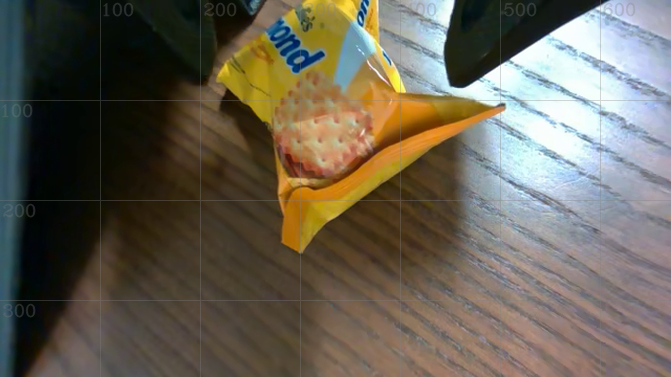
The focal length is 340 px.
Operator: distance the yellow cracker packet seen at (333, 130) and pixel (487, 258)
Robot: Just about 2.3 inches.
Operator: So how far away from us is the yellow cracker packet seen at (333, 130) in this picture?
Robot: 3.2 inches or so.
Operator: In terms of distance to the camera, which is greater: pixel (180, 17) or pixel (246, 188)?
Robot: Pixel (246, 188) is more distant.
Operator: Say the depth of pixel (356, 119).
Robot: Estimated at 3.1 inches.
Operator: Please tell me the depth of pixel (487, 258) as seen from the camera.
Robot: Approximately 3.9 inches.
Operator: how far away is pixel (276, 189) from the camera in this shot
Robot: Somewhere near 4.6 inches.
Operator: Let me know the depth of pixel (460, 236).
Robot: That's 4.0 inches.
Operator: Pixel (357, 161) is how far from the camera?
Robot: Depth: 3.3 inches.
